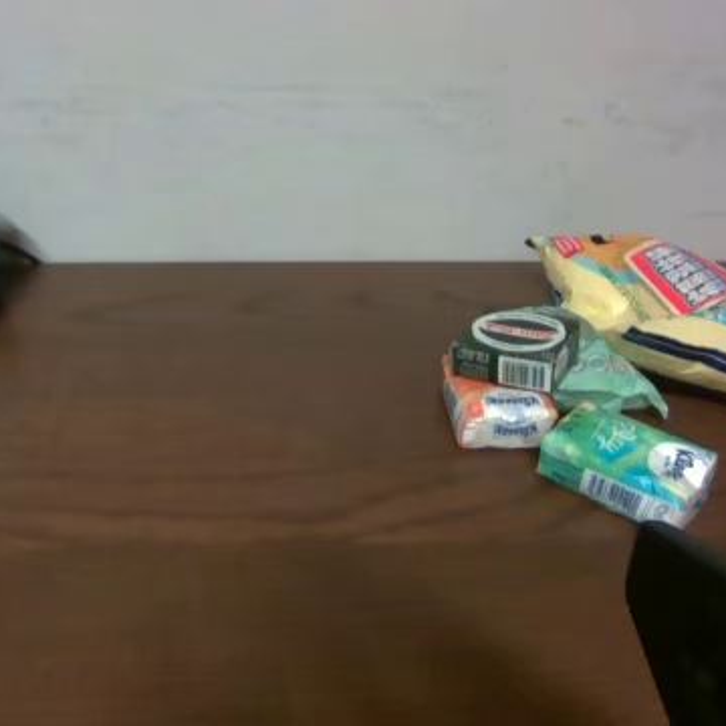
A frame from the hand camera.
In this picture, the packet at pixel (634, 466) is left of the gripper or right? right
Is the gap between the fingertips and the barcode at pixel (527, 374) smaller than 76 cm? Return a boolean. True
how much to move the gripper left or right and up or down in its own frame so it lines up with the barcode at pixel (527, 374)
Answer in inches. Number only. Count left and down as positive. -5.7, 3.8
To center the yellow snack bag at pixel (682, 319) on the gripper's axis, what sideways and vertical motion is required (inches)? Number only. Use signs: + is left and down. -9.6, 2.8
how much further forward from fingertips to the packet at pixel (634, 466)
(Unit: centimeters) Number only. 20.5
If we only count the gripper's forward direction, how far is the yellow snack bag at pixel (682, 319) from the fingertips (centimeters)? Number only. 29.9
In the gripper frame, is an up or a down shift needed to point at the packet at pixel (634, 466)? down
